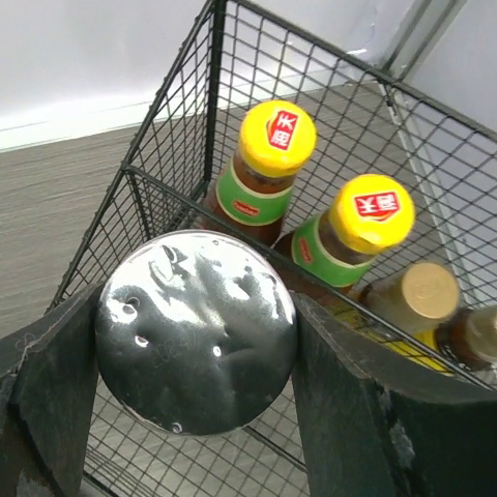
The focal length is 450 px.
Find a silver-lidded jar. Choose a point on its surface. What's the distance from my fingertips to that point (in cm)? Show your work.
Where the fingertips would meet: pixel (196, 300), depth ≈ 14.9 cm
Silver-lidded jar: pixel (195, 313), depth ≈ 11.9 cm
Forward = object depth - fingertip depth = 11.9 - 14.9 = -3.0 cm
Right of the fingertips ≈ 0.0 cm
Down from the fingertips ≈ 0.0 cm
Distance = √(forward² + right² + down²) = √((-3.0)² + 0.0² + 0.0²) = 3.0 cm
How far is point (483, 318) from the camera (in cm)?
22.2
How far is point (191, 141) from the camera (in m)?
0.447
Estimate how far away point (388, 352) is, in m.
0.093
